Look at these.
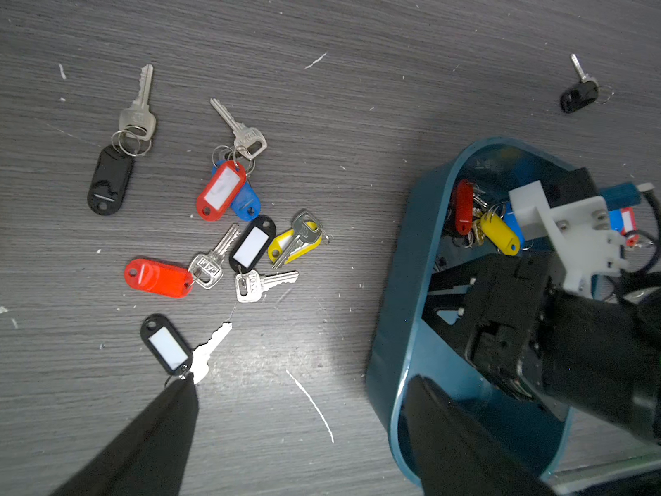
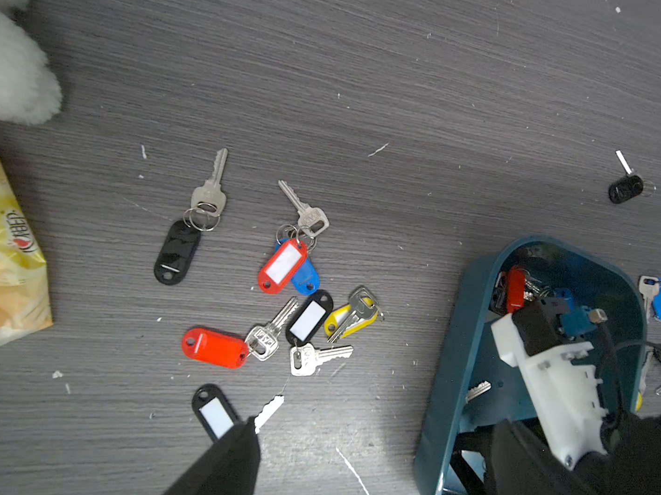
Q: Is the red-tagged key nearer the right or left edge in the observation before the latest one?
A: left
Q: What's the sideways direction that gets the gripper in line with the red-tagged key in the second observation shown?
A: left
